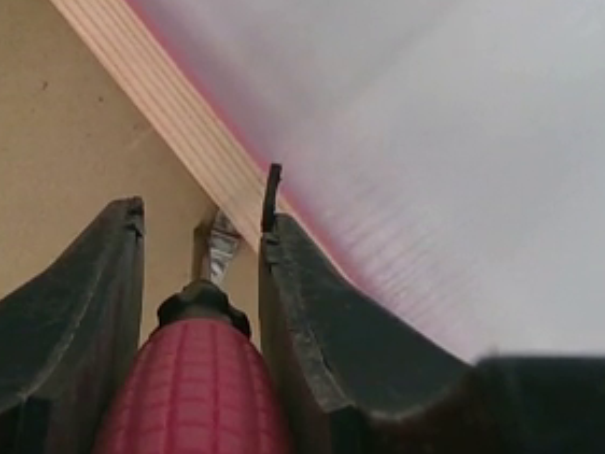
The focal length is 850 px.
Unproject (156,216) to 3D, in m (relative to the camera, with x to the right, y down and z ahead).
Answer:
(-0.037, -0.003, 0.213)

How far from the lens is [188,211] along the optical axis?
0.213m

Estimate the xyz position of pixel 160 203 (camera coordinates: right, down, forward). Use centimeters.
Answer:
(-3.6, -0.6, 21.2)

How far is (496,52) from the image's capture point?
0.725 ft

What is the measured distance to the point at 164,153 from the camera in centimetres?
20.9

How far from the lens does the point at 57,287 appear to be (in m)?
0.103

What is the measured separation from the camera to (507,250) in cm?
23.5

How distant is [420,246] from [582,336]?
0.052m

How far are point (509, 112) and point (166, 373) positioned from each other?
14.9 centimetres

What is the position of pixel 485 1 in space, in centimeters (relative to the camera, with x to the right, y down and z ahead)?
(4.7, -5.8, 21.7)

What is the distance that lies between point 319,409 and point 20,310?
0.041 m

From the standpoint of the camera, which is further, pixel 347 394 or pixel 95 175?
pixel 95 175

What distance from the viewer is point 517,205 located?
23.2 cm

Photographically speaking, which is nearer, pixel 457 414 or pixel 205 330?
pixel 457 414

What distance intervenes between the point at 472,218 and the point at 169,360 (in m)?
0.142

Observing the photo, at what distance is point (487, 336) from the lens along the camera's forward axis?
241 millimetres

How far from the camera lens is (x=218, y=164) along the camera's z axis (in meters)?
0.205

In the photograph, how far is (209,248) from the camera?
0.706 feet

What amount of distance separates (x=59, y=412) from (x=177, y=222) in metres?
0.144

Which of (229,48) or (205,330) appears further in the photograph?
(229,48)

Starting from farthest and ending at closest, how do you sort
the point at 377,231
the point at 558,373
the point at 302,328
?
the point at 377,231 → the point at 302,328 → the point at 558,373

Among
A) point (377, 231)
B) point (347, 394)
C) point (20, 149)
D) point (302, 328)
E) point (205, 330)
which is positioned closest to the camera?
point (347, 394)

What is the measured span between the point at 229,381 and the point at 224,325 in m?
0.016
